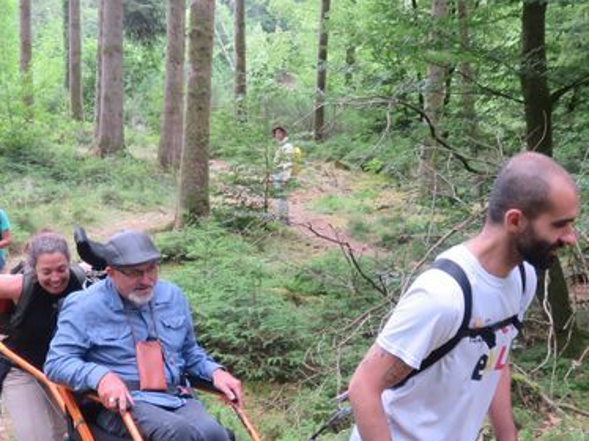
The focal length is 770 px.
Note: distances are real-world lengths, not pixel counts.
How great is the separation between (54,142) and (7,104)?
1863mm

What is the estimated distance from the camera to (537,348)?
841 centimetres

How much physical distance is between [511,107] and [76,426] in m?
7.22

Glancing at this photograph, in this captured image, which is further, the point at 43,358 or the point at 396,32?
the point at 396,32

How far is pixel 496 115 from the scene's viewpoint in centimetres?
987

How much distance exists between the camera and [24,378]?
4.86 metres

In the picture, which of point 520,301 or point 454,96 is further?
point 454,96

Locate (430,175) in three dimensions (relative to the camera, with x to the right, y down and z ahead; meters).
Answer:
(1.35, -0.44, 7.80)

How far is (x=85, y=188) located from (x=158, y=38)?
12349mm

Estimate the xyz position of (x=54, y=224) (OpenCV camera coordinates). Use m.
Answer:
(-4.81, 0.08, 15.29)

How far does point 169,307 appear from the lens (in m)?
4.29

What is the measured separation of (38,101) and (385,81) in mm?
16183

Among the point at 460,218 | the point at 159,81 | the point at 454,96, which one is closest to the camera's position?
the point at 460,218

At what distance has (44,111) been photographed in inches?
886

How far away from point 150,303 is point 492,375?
209 cm

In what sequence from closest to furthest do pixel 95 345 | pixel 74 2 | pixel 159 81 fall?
pixel 95 345 < pixel 74 2 < pixel 159 81

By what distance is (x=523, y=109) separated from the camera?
31.6ft

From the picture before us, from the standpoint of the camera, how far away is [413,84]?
8.17 m

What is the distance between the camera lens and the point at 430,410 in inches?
104

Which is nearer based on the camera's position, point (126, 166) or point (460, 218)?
point (460, 218)

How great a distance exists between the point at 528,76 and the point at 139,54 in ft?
117

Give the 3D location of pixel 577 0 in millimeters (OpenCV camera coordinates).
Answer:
(2744, -2130, 7770)

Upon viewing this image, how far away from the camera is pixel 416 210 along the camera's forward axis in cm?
865
